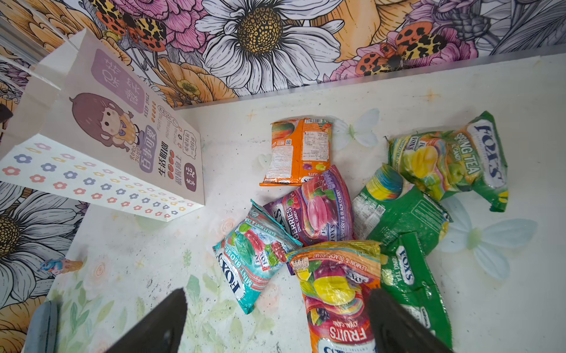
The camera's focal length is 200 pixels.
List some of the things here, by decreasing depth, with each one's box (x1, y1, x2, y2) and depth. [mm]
1. small ice cream figurine: [41, 257, 83, 275], 498 mm
2. orange candy bag: [260, 118, 332, 186], 379 mm
3. teal mint candy bag: [213, 200, 302, 314], 332 mm
4. red fruit candy bag: [264, 166, 353, 246], 310 mm
5. white paper gift bag: [0, 30, 204, 221], 276 mm
6. green candy bag: [352, 164, 451, 255], 275 mm
7. green candy bag: [389, 111, 509, 212], 261 mm
8. green candy bag: [381, 232, 452, 349], 240 mm
9. orange candy bag: [286, 240, 381, 353], 236 mm

